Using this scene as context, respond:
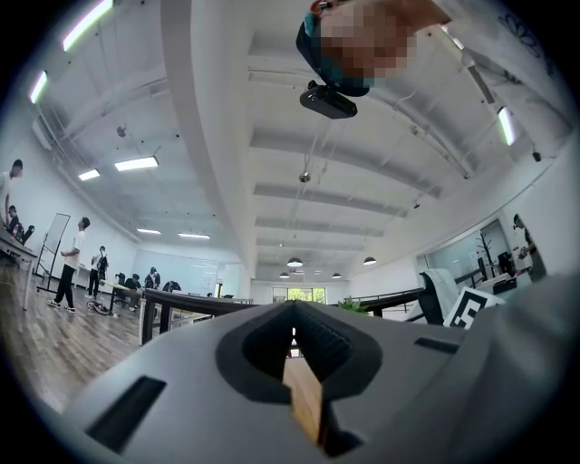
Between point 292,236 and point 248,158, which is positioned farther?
point 292,236

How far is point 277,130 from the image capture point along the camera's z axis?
2.095 metres

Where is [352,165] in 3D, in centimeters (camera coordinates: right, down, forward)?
(128.0, -138.8, 250.1)

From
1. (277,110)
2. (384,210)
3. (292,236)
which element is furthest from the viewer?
(292,236)

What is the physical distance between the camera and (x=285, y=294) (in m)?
6.405

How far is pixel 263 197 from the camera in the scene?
369.3cm

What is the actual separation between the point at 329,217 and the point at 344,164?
225.3 cm

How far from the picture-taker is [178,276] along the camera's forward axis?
4467 millimetres

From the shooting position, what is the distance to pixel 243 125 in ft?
5.948

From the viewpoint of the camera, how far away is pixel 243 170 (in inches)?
96.91

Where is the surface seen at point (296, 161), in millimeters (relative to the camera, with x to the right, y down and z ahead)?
(132, -1520, 2723)

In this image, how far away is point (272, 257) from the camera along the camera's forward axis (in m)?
6.657

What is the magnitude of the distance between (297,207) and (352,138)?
2424 mm

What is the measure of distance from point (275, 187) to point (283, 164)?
0.759 metres

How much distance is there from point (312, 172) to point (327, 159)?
61.3 cm

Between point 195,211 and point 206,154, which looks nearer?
point 206,154

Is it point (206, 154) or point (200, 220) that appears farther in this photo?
point (200, 220)

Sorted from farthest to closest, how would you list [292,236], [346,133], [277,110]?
[292,236]
[346,133]
[277,110]

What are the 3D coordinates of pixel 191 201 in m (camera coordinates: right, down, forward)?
(-3.156, -0.999, 3.762)

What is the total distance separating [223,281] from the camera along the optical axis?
15.987 feet

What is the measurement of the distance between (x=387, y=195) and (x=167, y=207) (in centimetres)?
738.5

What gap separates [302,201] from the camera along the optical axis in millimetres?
3850

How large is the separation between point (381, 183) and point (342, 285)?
558.3 cm
